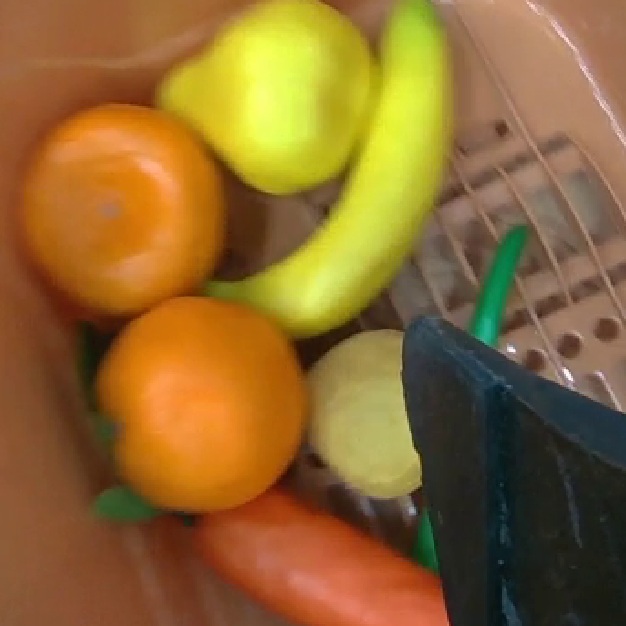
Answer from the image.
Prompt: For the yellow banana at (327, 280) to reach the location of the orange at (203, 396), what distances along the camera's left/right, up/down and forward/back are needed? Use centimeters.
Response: 4.5 centimetres left, 3.7 centimetres down, 3.0 centimetres back

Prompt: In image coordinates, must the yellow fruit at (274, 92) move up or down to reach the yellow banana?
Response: down

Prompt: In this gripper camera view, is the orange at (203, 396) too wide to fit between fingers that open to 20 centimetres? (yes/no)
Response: no

